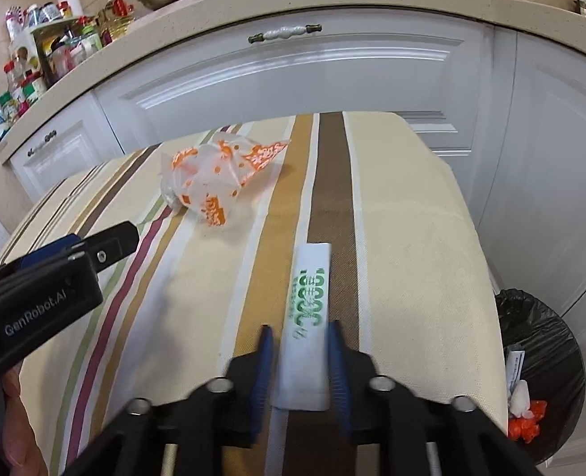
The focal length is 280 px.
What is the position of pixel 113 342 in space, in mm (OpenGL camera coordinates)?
(-119, -65, -143)

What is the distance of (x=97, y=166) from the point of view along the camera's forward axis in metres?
0.436

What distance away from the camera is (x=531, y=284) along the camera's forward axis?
398 millimetres

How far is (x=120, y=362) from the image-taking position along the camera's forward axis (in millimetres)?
131

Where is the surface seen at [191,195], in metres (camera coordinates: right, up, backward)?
(-0.064, 0.027, -0.164)

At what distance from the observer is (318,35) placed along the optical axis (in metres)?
0.376

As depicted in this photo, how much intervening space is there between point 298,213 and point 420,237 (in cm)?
8.5

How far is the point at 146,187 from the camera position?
0.947 feet

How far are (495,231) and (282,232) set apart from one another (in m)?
0.612

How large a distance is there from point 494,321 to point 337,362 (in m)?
0.098

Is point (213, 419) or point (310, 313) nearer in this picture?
point (213, 419)

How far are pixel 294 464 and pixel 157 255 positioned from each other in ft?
0.562

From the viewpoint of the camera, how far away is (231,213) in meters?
0.210

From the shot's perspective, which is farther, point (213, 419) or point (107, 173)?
point (107, 173)

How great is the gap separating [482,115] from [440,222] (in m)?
0.515

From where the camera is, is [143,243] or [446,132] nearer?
[143,243]

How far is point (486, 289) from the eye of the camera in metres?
0.127

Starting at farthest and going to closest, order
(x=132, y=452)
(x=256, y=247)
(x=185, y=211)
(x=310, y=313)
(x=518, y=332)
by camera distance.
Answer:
(x=518, y=332) > (x=185, y=211) > (x=256, y=247) > (x=310, y=313) > (x=132, y=452)

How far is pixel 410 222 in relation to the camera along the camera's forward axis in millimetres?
169

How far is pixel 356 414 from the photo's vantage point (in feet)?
0.198

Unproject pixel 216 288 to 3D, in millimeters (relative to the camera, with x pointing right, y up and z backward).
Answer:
(-47, -30, -159)

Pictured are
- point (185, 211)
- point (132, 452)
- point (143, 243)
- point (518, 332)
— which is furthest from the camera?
point (518, 332)

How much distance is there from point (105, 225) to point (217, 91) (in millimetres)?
324
